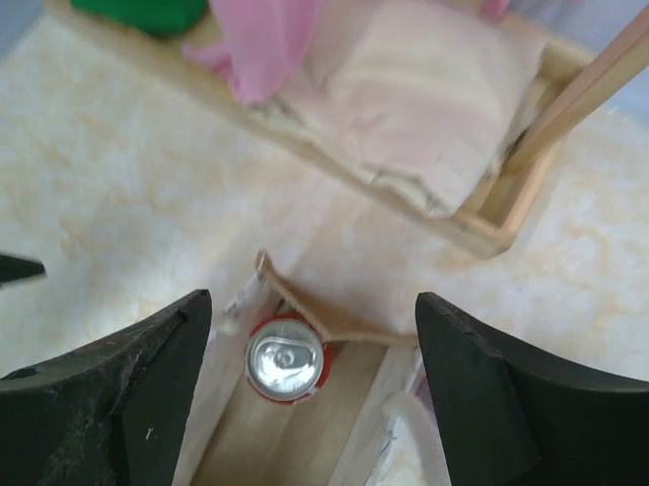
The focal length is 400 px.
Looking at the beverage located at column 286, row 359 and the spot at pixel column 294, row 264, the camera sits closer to the beverage located at column 286, row 359.
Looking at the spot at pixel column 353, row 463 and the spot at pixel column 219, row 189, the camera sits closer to the spot at pixel column 353, row 463.
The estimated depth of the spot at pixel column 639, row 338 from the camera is 15.4 in.
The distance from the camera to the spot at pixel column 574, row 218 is 16.5 in.
